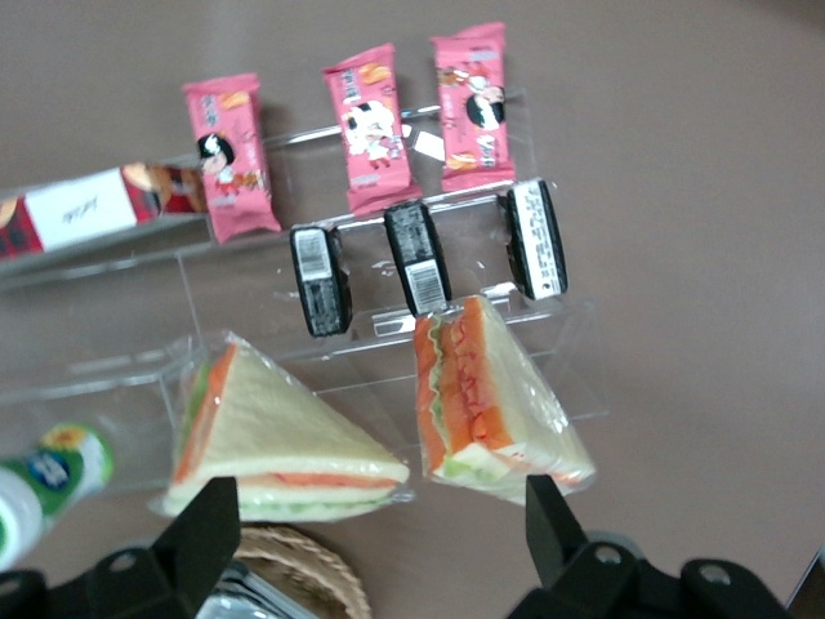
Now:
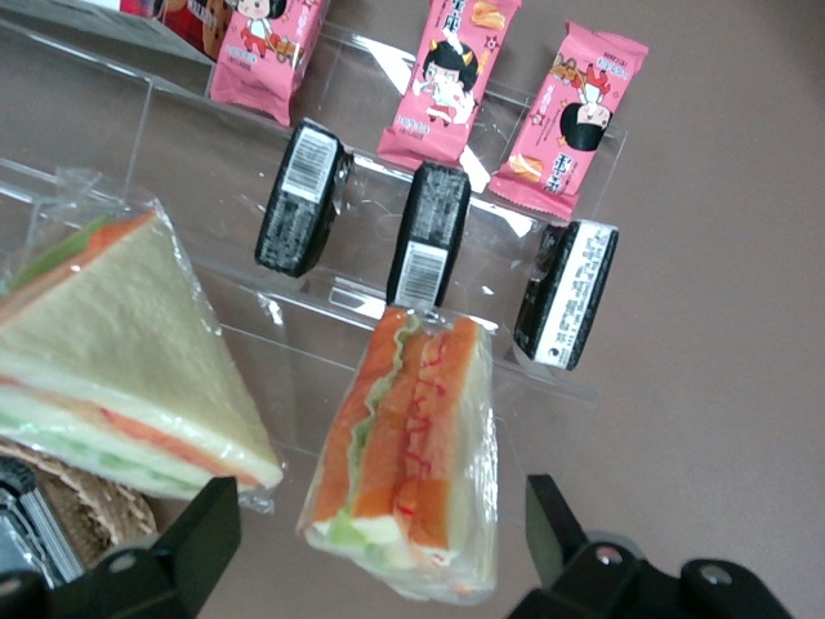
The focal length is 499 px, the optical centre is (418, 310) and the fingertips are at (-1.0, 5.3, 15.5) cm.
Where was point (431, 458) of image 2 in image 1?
[483, 399]
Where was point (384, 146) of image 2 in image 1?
[354, 204]
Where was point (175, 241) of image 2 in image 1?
[258, 353]
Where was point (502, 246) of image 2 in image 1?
[474, 229]
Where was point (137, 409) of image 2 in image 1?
[296, 464]
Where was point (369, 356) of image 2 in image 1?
[418, 358]
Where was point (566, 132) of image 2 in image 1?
[476, 120]
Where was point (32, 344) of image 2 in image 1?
[225, 452]
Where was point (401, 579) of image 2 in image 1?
[510, 487]
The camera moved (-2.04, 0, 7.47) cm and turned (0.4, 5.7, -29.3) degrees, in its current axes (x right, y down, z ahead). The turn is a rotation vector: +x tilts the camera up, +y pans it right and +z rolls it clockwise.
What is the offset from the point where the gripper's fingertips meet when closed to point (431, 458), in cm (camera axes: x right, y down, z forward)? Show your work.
In image 1: (483, 399)
Lens distortion: small
Without the rotation = (483, 399) rotated by (-0.4, -5.7, 29.3) degrees = (383, 410)
Shift in x = 383 - 431 = -48 px
Pixels from centre = 383 - 418 = -35 px
Depth = (focal length * move right - pixels from centre * move ahead) / shift = (499 * (-2.04) - (-35) * 7.47) / (-48) = (-1017.96 - (-261.45)) / (-48) = -756.51 / (-48) = 15.8 cm
Right of the camera = (x - centre x) * depth / focal length = (431 - 418) * 15.8 / 499 = 0.4 cm
Down from the camera = (y - centre y) * depth / focal length = (458 - 310) * 15.8 / 499 = 4.7 cm
From the fingertips = (right, down, depth) - fingertips = (0.4, 4.7, 15.8) - (-1.0, 5.3, 15.5) = (1.4, -0.6, 0.3) cm
If I closed now, would that point be between the fingertips? yes
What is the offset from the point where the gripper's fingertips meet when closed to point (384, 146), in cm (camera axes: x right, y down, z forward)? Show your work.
In image 1: (354, 204)
Lens distortion: small
Without the rotation = (354, 204) rotated by (-0.4, -5.7, 29.3) degrees = (365, 176)
Shift in y = 176 - 146 = 30 px
Pixels from centre = 176 - 310 = -134 px
Depth = (focal length * move down - pixels from centre * move ahead) / shift = (499 * 0 - (-134) * 7.47) / 30 = (0 - (-1000.98)) / 30 = 1000.98 / 30 = 33.4 cm
Right of the camera = (x - centre x) * depth / focal length = (384 - 418) * 33.4 / 499 = -2.3 cm
Down from the camera = (y - centre y) * depth / focal length = (146 - 310) * 33.4 / 499 = -11.0 cm
From the fingertips = (right, down, depth) - fingertips = (-2.3, -11.0, 33.4) - (-1.0, 5.3, 15.5) = (-1.3, -16.3, 17.9) cm
If I closed now, would that point be between the fingertips? no
